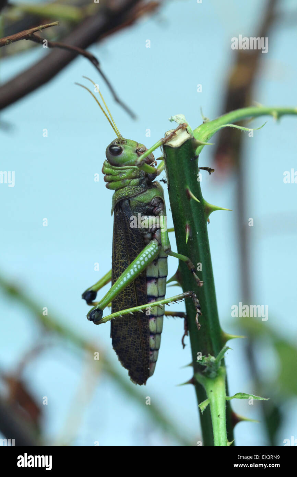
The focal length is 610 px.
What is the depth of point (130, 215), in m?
0.16
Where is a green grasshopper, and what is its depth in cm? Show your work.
Location: (137, 254)
Endpoints: (94, 83), (141, 383)
Size in pixels = sqrt((141 - 94)**2 + (383 - 83)**2) = 304 px
Physical size ~ 8.0 cm
Depth = focal length * physical size / size in pixels = 610 * 8.0 / 304 = 16.1 cm
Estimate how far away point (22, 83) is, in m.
0.15
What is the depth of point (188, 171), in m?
0.12
